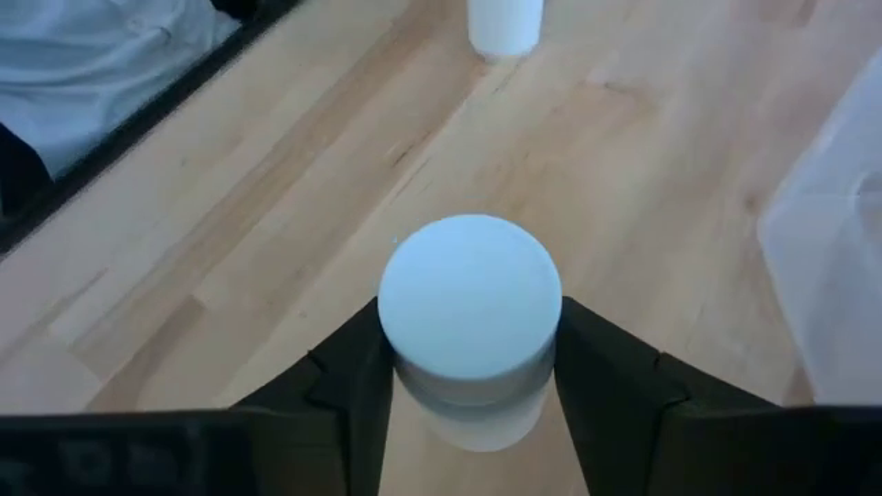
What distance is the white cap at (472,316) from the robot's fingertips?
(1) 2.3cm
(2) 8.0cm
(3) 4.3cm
(1)
